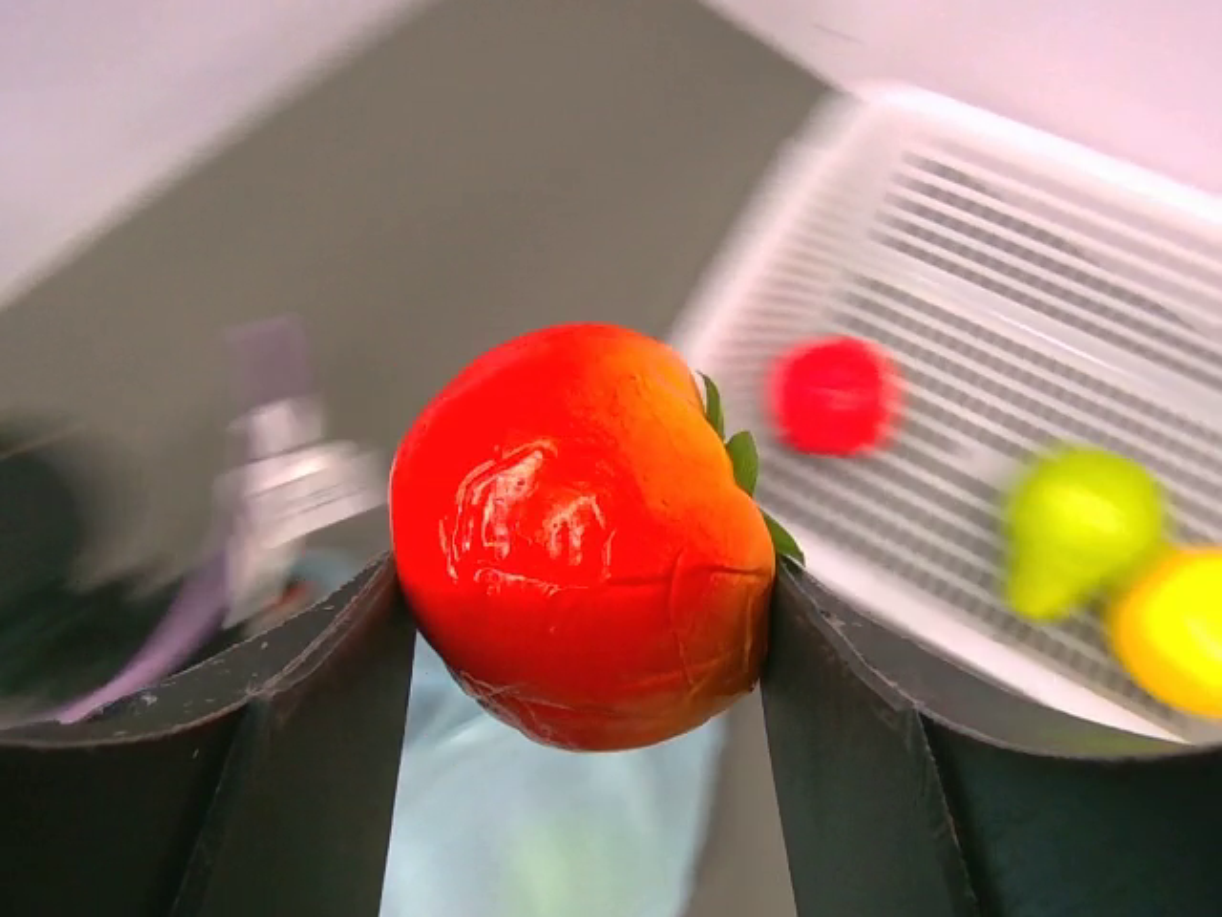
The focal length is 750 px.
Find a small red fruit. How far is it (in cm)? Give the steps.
Pixel: (831, 392)
Opposite edges: (768, 396), (898, 396)
Apparent size = 898 - 768 = 130 px
Physical size: about 6.8 cm
Distance from the camera = focal length * physical size / apparent size = 750 * 6.8 / 130 = 39.2 cm
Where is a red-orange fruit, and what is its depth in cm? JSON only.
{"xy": [575, 537], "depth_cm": 10.7}
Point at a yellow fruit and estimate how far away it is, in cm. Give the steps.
Pixel: (1169, 627)
Opposite edges: (1163, 553), (1163, 702)
Apparent size = 702 - 553 = 149 px
Physical size: about 7.0 cm
Distance from the camera = focal length * physical size / apparent size = 750 * 7.0 / 149 = 35.2 cm
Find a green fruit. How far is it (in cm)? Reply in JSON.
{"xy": [1079, 526], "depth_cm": 35.9}
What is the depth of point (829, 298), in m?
0.451
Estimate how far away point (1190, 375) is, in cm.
42.7
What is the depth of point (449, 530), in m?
0.113
